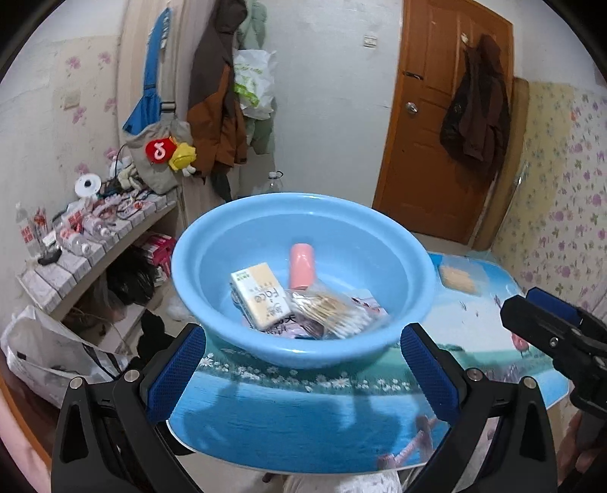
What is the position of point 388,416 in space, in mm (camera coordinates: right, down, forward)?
(80, 148, 170)

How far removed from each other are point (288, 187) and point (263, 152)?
1.249 feet

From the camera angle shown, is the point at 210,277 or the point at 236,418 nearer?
the point at 236,418

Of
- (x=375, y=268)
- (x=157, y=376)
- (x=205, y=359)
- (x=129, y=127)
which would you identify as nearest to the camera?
(x=157, y=376)

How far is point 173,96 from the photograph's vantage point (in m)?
0.663

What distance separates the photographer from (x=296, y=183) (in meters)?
1.599

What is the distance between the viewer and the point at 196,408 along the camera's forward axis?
16.2cm

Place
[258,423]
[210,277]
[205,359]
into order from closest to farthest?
[258,423]
[205,359]
[210,277]

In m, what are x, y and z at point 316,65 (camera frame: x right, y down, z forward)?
(0.086, -1.191, 1.085)

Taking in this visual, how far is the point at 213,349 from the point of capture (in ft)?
0.717

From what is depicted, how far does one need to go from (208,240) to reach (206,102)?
81.9cm

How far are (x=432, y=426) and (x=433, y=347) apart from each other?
6.34 inches

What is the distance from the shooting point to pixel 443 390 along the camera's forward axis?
0.064 metres

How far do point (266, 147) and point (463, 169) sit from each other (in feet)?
4.460

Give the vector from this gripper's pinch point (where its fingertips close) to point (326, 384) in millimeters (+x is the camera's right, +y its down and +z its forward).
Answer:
(23, 87, 69)

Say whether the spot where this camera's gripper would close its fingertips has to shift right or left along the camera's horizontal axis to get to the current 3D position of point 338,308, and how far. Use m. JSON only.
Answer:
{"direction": "right", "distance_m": 0.035}

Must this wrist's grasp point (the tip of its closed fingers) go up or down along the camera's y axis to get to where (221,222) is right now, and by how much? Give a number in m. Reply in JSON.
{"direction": "up", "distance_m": 0.077}

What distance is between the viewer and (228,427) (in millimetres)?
153

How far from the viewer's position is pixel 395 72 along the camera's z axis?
1027 mm

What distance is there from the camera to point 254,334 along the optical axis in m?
0.132

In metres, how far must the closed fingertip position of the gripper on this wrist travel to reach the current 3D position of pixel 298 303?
0.099

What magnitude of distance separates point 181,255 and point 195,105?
885 mm

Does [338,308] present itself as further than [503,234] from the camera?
No

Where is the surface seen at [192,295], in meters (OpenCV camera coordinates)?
(-0.078, 0.027, 0.151)

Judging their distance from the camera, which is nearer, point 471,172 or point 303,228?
point 303,228

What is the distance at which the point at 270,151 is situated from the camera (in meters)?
1.322

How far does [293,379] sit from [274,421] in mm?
47
